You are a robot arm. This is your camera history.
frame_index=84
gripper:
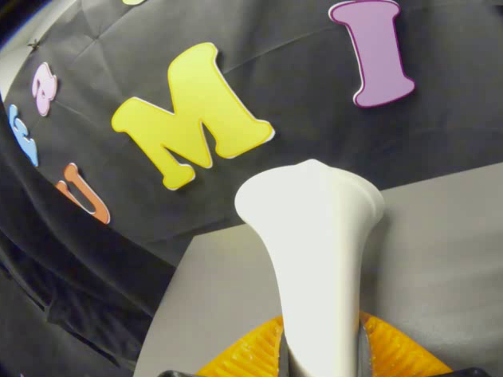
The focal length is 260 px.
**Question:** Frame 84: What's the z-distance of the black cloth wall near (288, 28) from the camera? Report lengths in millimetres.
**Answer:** 451mm

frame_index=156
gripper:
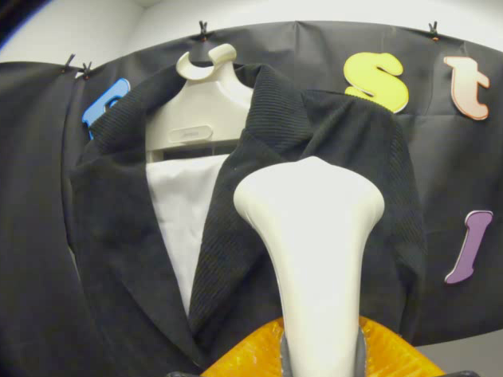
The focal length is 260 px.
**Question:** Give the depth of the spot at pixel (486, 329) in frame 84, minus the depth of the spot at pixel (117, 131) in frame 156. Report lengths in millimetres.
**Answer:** -169mm

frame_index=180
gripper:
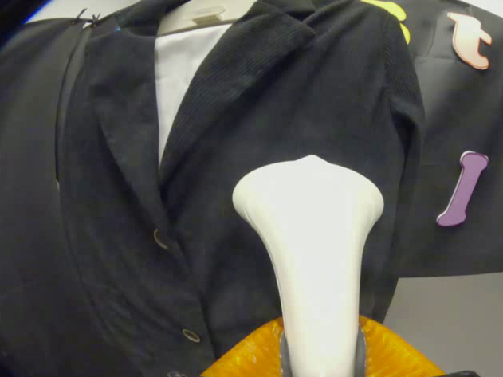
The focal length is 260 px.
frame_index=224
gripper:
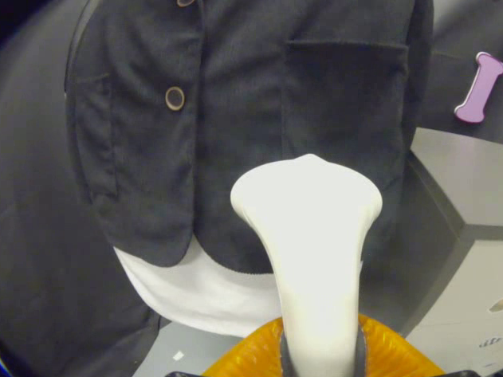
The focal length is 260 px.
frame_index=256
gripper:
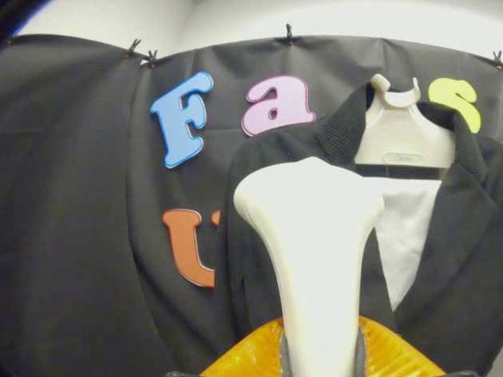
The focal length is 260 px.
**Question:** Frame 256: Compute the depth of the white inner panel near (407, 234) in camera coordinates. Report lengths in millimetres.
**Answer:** 229mm

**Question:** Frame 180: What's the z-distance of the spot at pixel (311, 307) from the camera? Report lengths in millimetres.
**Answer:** 99mm

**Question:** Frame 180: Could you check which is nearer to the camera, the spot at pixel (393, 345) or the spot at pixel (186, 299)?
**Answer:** the spot at pixel (393, 345)

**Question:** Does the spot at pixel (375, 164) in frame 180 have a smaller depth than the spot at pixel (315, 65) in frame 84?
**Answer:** yep

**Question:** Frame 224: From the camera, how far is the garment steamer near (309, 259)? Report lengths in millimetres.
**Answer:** 105mm

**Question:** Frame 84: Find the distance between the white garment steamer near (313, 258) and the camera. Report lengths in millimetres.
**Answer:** 136mm

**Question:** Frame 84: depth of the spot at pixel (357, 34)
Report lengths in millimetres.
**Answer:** 429mm

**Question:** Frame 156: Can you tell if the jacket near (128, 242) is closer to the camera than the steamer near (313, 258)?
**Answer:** nope

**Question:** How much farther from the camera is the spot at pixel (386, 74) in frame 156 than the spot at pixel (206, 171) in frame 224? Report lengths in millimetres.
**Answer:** 440mm

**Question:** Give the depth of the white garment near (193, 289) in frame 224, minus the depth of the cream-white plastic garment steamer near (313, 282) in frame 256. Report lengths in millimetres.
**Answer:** 165mm

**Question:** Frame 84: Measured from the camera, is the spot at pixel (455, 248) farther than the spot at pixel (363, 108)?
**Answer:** nope

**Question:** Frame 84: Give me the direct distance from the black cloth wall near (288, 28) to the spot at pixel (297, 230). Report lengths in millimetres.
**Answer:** 526mm

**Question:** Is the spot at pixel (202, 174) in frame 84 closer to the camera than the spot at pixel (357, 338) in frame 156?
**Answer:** nope

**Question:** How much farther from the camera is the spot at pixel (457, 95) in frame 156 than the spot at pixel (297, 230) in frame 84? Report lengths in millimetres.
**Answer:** 413mm

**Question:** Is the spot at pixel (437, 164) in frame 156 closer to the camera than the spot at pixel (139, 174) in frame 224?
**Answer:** nope

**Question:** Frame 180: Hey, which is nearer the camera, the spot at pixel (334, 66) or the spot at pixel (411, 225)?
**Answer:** the spot at pixel (334, 66)

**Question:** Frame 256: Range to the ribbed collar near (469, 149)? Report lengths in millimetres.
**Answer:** 216mm

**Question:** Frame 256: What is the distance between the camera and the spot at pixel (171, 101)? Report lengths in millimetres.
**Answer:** 976mm

